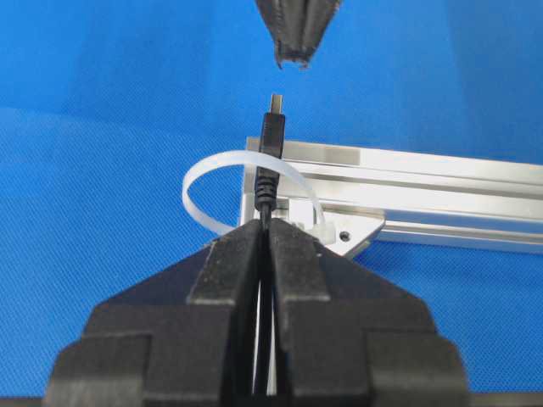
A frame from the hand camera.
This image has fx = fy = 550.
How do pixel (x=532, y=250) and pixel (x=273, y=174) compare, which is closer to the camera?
pixel (x=273, y=174)
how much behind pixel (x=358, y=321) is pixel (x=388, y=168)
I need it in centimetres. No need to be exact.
14
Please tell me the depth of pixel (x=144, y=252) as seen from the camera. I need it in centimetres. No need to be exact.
23
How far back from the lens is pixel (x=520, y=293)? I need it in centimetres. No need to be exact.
24
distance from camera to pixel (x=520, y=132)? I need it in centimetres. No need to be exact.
29
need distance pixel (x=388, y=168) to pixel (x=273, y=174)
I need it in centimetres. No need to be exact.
9
